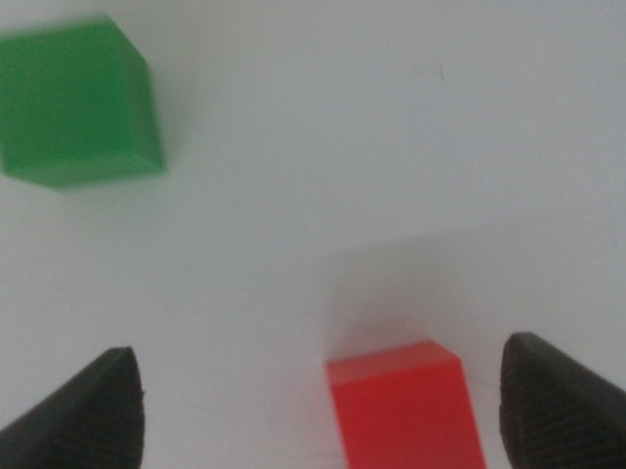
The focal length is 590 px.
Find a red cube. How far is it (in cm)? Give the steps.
Location: (404, 416)
Edges: (339, 429), (470, 399)
Span in pixels = √((470 - 339)² + (429 - 399)²) = 134 px
True span ≈ 4.7 cm
Depth = focal length × true span / span in pixels = 590 × 4.7 / 134 = 20.7 cm
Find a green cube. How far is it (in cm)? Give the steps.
Location: (71, 99)
Edges: (58, 26), (85, 184)
Span in pixels = √((85 - 58)² + (184 - 26)²) = 160 px
True span ≈ 6.2 cm
Depth = focal length × true span / span in pixels = 590 × 6.2 / 160 = 22.9 cm
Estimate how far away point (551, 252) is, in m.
0.264
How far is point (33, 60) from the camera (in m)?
0.214
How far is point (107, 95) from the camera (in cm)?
21.4
